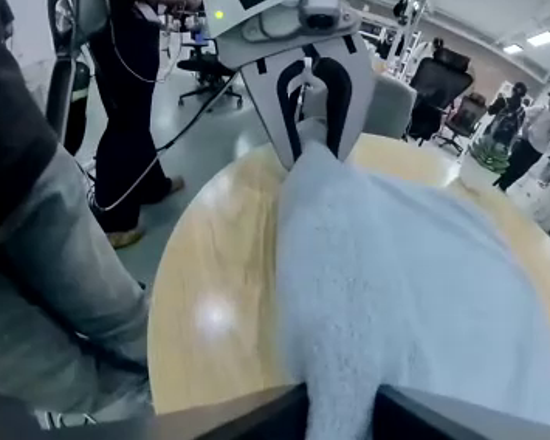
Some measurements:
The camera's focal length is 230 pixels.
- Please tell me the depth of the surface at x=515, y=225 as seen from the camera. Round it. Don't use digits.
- twenty-five centimetres
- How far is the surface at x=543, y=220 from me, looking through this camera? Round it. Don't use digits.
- one hundred eighty-seven centimetres
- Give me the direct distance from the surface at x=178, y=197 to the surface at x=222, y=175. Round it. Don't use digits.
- one hundred thirty-two centimetres
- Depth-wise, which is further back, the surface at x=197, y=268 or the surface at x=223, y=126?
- the surface at x=223, y=126
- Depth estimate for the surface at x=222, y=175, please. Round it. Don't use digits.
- twenty-four centimetres
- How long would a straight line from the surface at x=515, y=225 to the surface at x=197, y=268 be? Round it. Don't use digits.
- forty-three centimetres
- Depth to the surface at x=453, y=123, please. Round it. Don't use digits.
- three hundred seventeen centimetres
